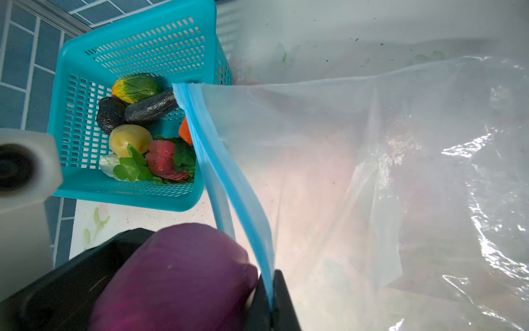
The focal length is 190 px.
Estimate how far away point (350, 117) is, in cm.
26.7
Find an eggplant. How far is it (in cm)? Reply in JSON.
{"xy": [110, 115], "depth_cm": 36.2}
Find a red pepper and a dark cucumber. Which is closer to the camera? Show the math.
Red pepper: at (166, 160), depth ≈ 28.8 cm
Dark cucumber: at (152, 107), depth ≈ 34.3 cm
Compare the depths: 28.8 < 34.3
Closer: red pepper
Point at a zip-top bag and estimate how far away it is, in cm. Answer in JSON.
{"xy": [372, 172], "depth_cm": 25.2}
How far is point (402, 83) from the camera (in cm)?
24.8
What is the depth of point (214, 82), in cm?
23.0
